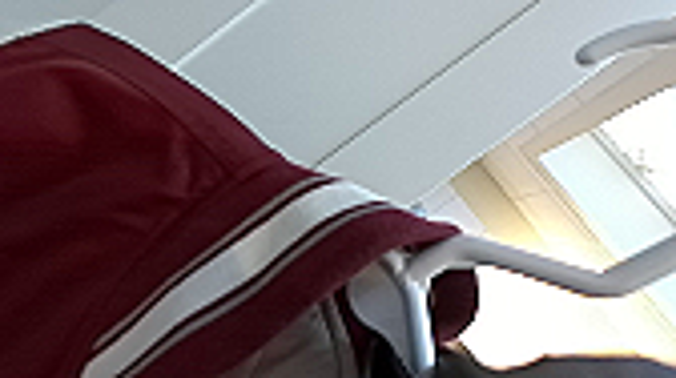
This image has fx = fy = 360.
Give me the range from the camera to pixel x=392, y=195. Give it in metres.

0.370 m

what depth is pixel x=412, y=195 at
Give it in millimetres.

370 mm

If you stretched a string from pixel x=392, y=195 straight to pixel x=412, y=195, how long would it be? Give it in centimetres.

2.1 cm

